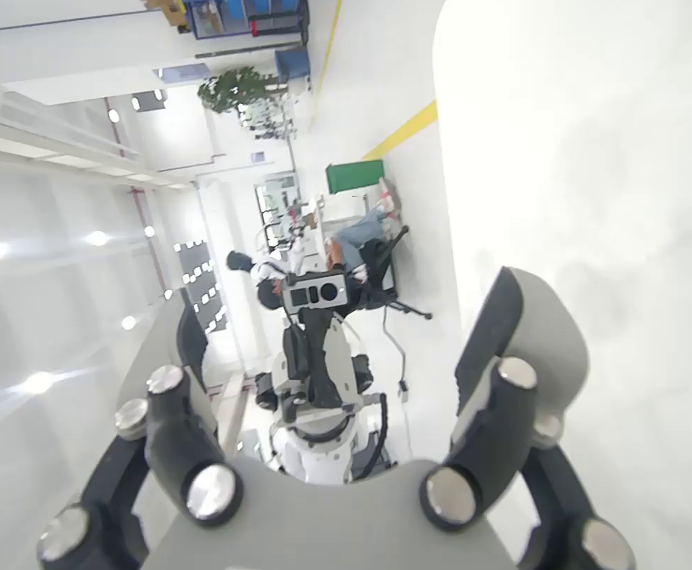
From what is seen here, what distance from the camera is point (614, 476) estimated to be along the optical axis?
257mm

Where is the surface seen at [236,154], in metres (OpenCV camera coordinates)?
(-2.319, -2.751, 6.355)

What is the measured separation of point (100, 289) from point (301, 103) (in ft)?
14.844

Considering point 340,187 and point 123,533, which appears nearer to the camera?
point 123,533

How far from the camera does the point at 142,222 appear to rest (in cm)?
631.3

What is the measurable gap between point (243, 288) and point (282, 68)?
14.178 feet

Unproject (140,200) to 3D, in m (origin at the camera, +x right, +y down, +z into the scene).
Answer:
(-4.323, -1.788, 6.307)

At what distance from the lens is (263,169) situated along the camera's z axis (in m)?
6.529

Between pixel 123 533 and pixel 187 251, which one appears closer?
pixel 123 533

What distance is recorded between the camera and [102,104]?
217.94 inches

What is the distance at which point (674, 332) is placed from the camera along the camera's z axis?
0.194m

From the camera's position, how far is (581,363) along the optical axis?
0.258 ft

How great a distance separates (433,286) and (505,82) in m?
1.983

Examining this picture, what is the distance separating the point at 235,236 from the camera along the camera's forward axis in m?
6.805

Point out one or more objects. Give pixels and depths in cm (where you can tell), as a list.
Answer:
- green bin (355, 177): 256.4 cm
- black office chair (381, 276)

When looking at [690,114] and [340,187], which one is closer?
[690,114]

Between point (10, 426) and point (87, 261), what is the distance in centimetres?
240.0

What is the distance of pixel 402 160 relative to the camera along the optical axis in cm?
222.3
